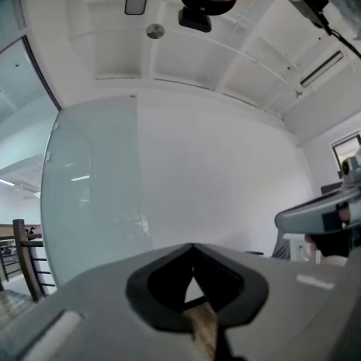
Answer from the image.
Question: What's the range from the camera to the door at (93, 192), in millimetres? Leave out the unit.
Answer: 659

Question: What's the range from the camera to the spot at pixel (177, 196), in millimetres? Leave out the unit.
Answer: 866

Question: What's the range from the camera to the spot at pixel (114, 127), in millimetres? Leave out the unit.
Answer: 798

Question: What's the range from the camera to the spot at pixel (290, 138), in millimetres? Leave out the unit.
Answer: 1997

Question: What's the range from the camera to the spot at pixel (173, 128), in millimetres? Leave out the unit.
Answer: 1045

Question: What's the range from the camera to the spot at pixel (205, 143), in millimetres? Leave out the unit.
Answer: 1103

